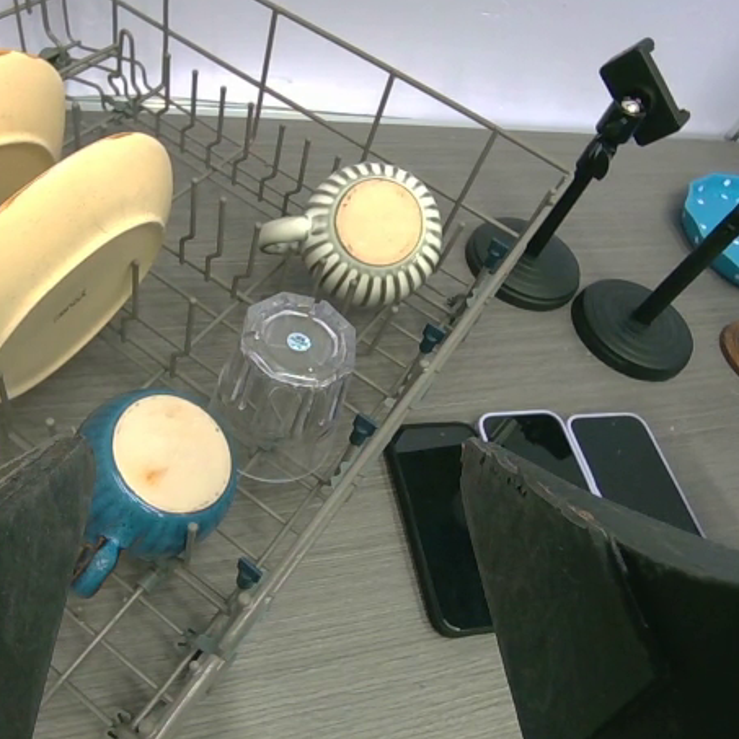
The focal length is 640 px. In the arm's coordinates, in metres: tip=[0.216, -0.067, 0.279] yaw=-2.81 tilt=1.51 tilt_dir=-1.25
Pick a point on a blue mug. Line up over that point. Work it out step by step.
Blue mug: at (167, 473)
Spot straight below the gripper: (197, 676)
Offset right in the picture ≈ -0.027 m
Offset up in the picture ≈ 0.065 m
Picture right, in the arm's axes = (cos(yaw), sin(yaw)) = (cos(-2.81), sin(-2.81)) = (-0.946, -0.326)
Picture up, in the arm's axes = (-sin(yaw), cos(yaw)) = (0.326, -0.946)
Move = offset right · picture right + offset up · picture up = -0.027 · (-0.946, -0.326) + 0.065 · (0.326, -0.946) = (0.047, -0.053) m
Target = tip + move = (0.216, -0.067) + (0.047, -0.053) = (0.263, -0.120) m
Distance to move = √(0.047² + (-0.053)²) = 0.071 m
Already lined up (within 0.02 m)? 0.071 ≥ 0.02, so no
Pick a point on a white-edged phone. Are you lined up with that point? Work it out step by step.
White-edged phone: at (537, 436)
Spot straight below the gripper: (197, 676)
Offset right in the picture ≈ 0.246 m
Offset up in the picture ≈ 0.173 m
Picture right, in the arm's axes = (cos(yaw), sin(yaw)) = (cos(-2.81), sin(-2.81)) = (-0.946, -0.326)
Picture up, in the arm's axes = (-sin(yaw), cos(yaw)) = (0.326, -0.946)
Move = offset right · picture right + offset up · picture up = 0.246 · (-0.946, -0.326) + 0.173 · (0.326, -0.946) = (-0.176, -0.244) m
Target = tip + move = (0.216, -0.067) + (-0.176, -0.244) = (0.040, -0.311) m
Distance to move = √((-0.176)² + (-0.244)²) = 0.301 m
Lined up (within 0.02 m)? 0.301 ≥ 0.02, so no
